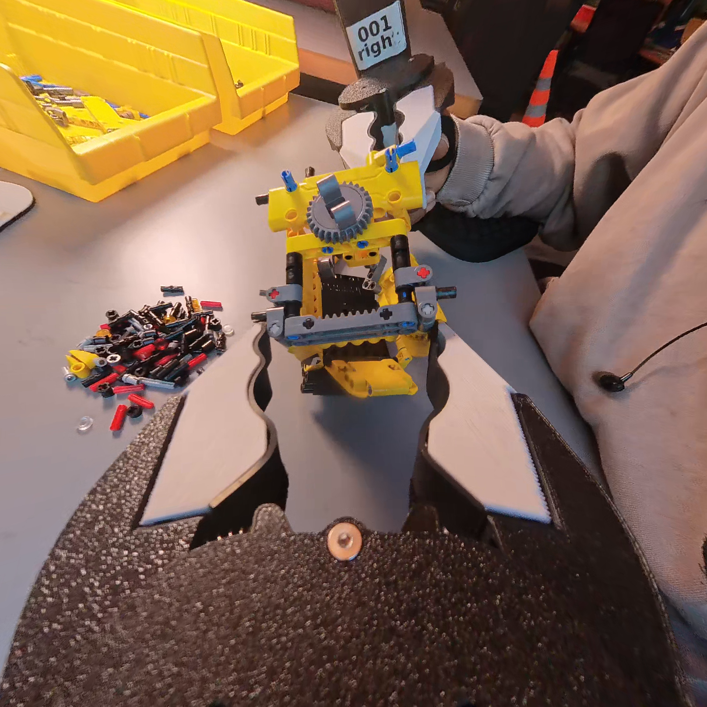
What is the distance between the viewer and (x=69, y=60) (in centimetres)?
37.7

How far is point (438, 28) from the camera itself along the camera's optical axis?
972mm

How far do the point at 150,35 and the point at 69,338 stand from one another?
373 millimetres

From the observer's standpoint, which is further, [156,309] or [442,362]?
[156,309]

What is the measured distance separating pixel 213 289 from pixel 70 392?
12.1 centimetres

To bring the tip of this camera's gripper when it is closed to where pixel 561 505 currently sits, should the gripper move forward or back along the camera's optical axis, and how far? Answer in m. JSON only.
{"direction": "back", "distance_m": 0.091}

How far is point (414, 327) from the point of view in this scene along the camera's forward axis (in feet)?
0.396

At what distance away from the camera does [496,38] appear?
886mm

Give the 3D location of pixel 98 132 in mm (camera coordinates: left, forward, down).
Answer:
(303, 353, -264)

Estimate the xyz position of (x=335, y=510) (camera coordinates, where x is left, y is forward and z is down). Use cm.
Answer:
(1.1, 17.9, 9.5)

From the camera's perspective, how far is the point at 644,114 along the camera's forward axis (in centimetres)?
27.3

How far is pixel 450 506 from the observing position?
68 millimetres

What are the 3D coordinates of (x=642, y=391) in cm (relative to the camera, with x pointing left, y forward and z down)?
(-19.5, 20.1, 2.6)

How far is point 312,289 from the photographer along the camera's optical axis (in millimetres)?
150

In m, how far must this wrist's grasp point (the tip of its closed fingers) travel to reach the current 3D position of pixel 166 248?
0.228

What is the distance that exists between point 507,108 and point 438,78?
91.6cm

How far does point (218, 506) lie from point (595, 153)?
1.448 ft

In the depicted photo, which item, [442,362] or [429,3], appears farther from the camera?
[429,3]

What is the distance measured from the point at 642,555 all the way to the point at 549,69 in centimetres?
256.8

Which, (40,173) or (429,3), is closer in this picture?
(40,173)

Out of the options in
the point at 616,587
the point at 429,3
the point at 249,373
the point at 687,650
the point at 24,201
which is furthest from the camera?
the point at 429,3

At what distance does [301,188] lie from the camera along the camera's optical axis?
0.480 feet

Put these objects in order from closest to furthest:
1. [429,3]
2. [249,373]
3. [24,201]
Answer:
[249,373] < [24,201] < [429,3]

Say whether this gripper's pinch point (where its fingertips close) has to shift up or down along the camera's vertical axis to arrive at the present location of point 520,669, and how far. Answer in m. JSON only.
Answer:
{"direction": "down", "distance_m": 0.056}

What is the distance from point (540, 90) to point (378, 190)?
2.529m

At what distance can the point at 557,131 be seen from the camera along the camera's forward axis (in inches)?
13.31

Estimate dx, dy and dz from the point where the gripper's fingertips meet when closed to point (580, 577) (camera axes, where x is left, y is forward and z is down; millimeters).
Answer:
(-39, -101, 53)
